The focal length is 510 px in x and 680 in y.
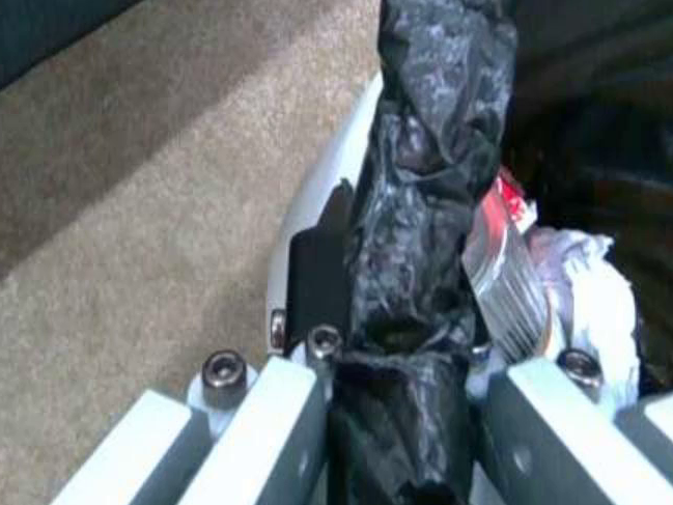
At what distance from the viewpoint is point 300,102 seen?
0.52 meters

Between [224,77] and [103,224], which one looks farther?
[224,77]

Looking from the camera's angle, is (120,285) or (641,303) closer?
(641,303)

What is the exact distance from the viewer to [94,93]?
0.46 m

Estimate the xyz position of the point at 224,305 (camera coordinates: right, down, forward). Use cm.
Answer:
(-9.8, 3.4, 44.5)

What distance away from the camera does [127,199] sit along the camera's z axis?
441mm

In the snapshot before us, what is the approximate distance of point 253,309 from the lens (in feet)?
1.49

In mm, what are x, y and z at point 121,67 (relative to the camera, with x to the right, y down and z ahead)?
(-204, -132, 470)

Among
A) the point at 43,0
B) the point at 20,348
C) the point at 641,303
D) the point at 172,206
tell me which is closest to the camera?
the point at 43,0

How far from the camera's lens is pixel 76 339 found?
0.40 m

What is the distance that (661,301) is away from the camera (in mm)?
237

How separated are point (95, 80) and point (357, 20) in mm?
279

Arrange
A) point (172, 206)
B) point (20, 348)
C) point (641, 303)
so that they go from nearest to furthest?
point (641, 303) → point (20, 348) → point (172, 206)

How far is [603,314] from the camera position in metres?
0.24

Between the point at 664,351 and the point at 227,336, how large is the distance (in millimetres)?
316

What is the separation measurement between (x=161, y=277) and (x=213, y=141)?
111 millimetres

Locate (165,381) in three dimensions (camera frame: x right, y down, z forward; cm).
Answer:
(-14.0, 7.8, 41.4)

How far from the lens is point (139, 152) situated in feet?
1.49

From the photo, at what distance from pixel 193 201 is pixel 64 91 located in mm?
138

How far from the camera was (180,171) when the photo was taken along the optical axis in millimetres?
463

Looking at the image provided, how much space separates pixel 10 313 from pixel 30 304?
0.01m

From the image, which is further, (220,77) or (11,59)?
(220,77)

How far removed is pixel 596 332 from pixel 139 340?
0.33 metres
